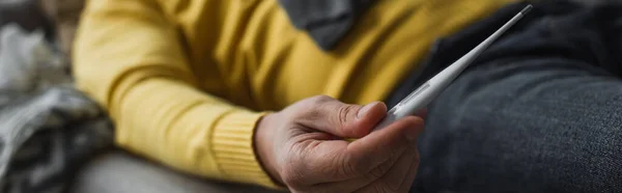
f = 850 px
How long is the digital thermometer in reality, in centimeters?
11.8
